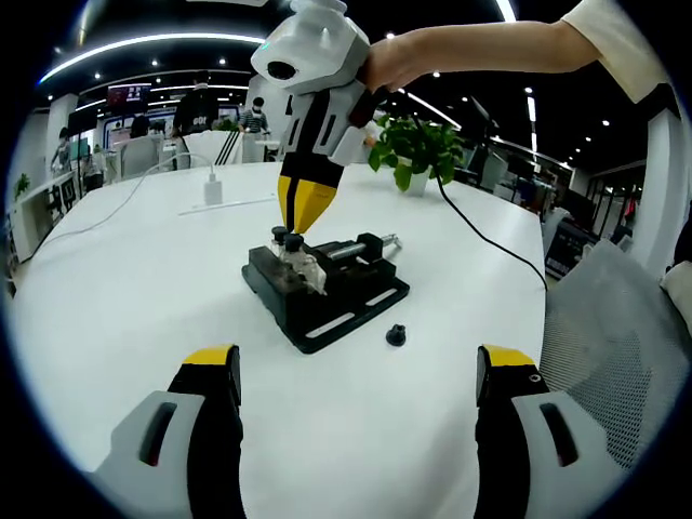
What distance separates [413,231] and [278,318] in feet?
1.142

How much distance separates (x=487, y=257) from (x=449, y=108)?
18.374 feet

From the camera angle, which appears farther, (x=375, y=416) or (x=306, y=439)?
(x=375, y=416)

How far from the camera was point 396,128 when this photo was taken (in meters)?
0.704

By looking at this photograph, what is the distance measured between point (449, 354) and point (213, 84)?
6640 millimetres

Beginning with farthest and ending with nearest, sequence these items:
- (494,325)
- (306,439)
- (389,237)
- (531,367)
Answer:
(389,237) > (494,325) > (306,439) > (531,367)

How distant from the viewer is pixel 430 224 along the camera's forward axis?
0.528 metres

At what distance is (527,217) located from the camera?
108.6 centimetres

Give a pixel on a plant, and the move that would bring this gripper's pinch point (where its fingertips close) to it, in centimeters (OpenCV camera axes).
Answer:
(416, 151), offset (20.3, -39.5, 57.5)

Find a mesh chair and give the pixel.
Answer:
(616, 346)

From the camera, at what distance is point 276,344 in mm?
170

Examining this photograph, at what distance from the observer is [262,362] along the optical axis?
0.496 feet

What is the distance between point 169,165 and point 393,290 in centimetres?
231.2

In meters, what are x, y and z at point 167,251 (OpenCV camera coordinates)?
(-0.267, -0.003, 0.245)

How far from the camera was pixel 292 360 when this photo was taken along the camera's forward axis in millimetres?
160

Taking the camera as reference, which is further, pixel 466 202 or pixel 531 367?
pixel 466 202

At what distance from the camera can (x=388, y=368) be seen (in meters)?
0.168

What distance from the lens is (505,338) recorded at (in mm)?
209

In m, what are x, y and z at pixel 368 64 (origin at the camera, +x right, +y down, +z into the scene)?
(0.010, -0.146, 0.133)
